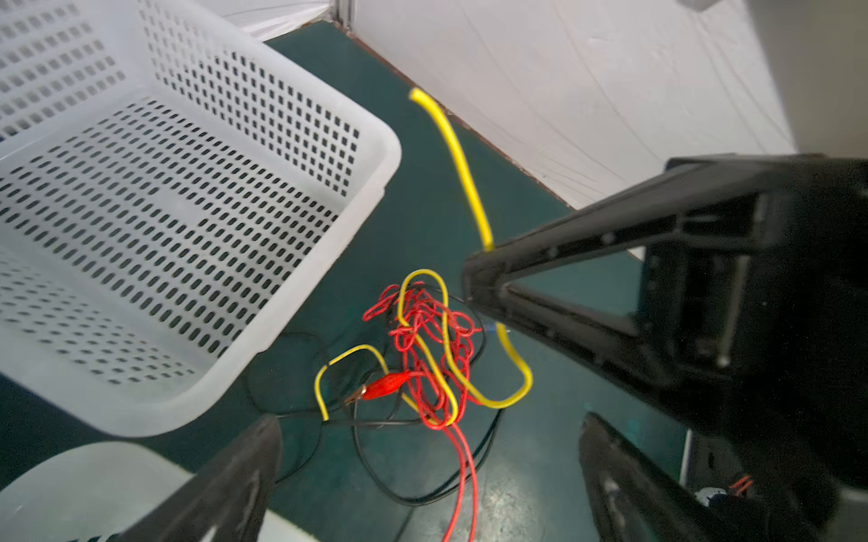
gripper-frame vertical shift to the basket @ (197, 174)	up 2.1 centimeters
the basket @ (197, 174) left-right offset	left 23.7 centimeters
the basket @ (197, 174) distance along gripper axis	26.2 centimeters
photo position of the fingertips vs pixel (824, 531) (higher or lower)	higher
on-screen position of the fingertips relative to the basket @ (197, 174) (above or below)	below
